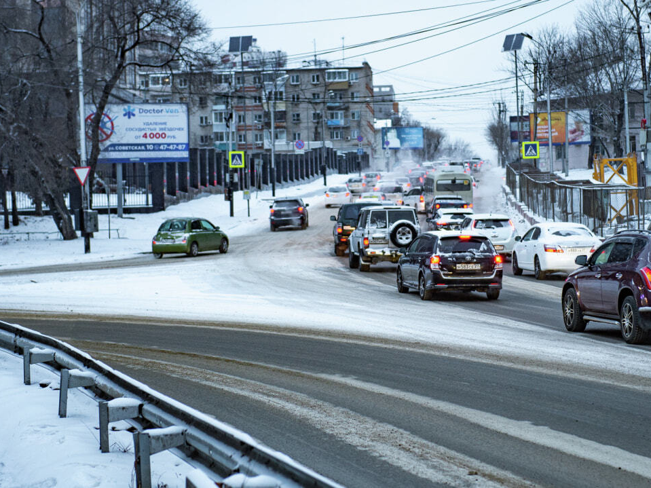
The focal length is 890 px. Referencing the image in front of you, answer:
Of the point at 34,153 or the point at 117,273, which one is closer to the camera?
the point at 117,273

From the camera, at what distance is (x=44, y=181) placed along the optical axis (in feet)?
127

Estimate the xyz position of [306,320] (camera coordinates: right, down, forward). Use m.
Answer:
(-0.33, 1.33, 15.51)

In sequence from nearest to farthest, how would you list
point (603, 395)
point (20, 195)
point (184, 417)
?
point (184, 417) → point (603, 395) → point (20, 195)

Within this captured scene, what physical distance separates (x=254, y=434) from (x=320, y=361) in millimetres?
3848

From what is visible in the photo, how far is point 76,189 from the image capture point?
171ft

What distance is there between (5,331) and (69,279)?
1498 cm

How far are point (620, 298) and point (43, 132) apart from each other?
33.1 m

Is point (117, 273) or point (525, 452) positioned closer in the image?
point (525, 452)

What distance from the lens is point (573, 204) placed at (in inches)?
1668

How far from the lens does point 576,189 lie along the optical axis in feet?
134

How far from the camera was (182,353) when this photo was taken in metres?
11.9

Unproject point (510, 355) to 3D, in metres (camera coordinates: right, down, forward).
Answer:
(2.35, 1.42, 11.19)

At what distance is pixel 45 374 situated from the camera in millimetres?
10431

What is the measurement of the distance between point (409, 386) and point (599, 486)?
12.2 feet

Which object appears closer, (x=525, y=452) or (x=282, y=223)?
(x=525, y=452)

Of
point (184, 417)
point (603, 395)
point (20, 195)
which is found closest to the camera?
point (184, 417)

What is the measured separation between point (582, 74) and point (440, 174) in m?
27.0

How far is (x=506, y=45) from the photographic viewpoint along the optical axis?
72.5 meters

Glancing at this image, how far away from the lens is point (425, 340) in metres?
12.8

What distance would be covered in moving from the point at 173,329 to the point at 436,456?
8.80 m

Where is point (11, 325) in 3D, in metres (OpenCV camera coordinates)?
(-3.71, 0.96, 10.50)

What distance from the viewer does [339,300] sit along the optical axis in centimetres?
1911
